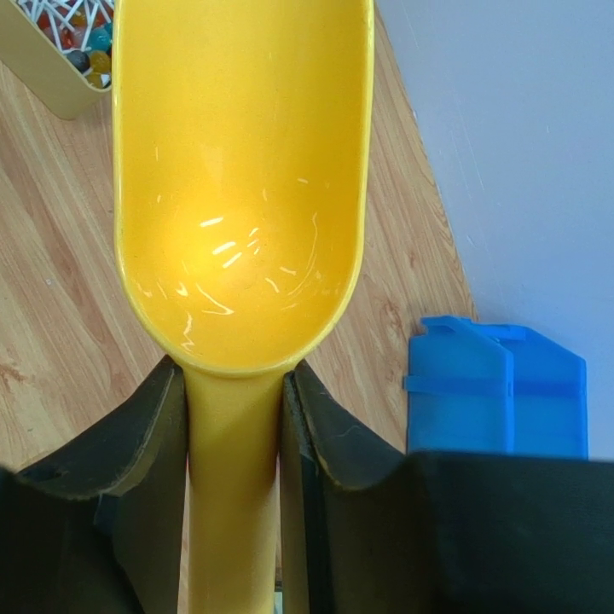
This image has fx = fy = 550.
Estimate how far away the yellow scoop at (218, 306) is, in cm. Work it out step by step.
True size ≈ 5.0 cm
Edge pixels: (132, 306), (344, 306)
Size in pixels = 344 − 132 = 212 px
Depth = focal length × true size / size in pixels = 550 × 5.0 / 212 = 13.0 cm
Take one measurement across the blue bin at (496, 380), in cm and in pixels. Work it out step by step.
True size ≈ 18.3 cm
Edge pixels: (404, 383), (585, 390)
Size in pixels = √((585 − 404)² + (390 − 383)²) = 181 px
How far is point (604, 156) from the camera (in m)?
0.497
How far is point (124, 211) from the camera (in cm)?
12.6
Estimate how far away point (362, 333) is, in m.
0.527
